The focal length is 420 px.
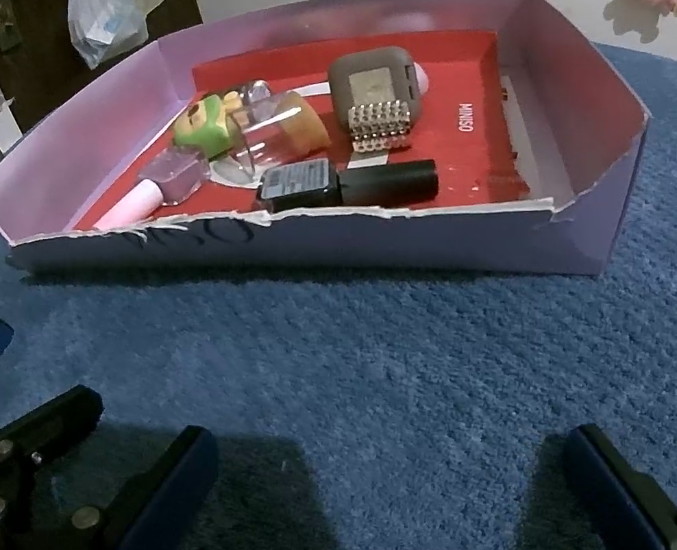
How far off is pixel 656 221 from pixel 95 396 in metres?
0.248

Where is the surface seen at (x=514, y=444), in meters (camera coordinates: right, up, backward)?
(0.049, -0.048, -0.104)

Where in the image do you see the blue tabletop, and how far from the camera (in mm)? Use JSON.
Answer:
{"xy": [458, 354], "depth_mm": 129}

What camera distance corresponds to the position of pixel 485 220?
0.119 m

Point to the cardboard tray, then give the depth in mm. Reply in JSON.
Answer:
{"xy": [318, 244], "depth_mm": 146}

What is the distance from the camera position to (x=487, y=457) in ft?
0.341

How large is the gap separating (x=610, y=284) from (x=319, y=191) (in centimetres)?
11.8

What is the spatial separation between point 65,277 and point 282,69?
226 millimetres

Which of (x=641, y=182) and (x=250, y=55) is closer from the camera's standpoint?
(x=641, y=182)

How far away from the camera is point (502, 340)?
0.421 feet

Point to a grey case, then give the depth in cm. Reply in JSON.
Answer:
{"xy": [375, 89], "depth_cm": 21.4}

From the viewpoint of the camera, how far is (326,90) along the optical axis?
290mm

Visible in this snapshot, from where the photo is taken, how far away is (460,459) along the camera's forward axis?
0.105 meters

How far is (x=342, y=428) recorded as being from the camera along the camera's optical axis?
12.0cm

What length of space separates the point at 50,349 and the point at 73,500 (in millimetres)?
84

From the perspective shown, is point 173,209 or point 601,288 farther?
point 173,209

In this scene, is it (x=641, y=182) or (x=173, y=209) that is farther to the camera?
(x=173, y=209)

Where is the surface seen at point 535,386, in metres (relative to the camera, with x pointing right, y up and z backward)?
(0.060, -0.034, -0.115)

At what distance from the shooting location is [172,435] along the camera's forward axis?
0.423ft

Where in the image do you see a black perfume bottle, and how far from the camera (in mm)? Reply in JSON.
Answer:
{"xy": [348, 181], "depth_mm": 172}

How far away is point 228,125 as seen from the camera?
22.8cm
